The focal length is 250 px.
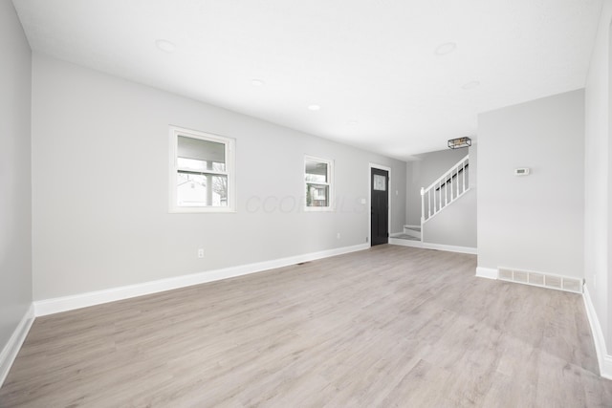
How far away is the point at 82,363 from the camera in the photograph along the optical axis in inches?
69.9

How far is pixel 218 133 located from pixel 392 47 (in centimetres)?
265

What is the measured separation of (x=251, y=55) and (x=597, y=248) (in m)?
3.65

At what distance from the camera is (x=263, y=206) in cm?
441

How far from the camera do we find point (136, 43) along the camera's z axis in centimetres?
236

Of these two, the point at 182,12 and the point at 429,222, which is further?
the point at 429,222

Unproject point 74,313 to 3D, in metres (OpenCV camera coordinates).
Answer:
(-2.39, 1.13, 2.56)

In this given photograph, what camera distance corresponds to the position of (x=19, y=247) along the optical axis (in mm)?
2107

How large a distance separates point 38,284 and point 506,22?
16.2ft

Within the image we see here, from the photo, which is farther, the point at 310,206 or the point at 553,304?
the point at 310,206

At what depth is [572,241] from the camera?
3246mm

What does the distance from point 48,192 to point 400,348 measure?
368 centimetres

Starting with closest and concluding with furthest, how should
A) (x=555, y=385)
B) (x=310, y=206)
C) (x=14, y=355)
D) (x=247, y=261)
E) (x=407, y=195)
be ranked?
(x=555, y=385) → (x=14, y=355) → (x=247, y=261) → (x=310, y=206) → (x=407, y=195)

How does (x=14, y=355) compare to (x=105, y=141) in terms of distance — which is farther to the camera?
(x=105, y=141)

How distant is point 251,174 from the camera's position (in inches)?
166

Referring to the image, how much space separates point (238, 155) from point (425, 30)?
2949mm

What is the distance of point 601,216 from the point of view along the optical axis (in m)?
1.98

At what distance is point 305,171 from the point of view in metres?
5.27

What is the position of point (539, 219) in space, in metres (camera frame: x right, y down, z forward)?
(3.23, 0.21, 3.44)

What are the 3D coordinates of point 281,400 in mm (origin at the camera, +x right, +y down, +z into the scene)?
(-139, 1127, 1424)

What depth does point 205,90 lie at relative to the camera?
3.28 meters

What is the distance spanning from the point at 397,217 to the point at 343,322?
20.8 ft

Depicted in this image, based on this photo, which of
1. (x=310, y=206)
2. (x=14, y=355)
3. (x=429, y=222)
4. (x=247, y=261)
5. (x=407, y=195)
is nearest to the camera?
(x=14, y=355)
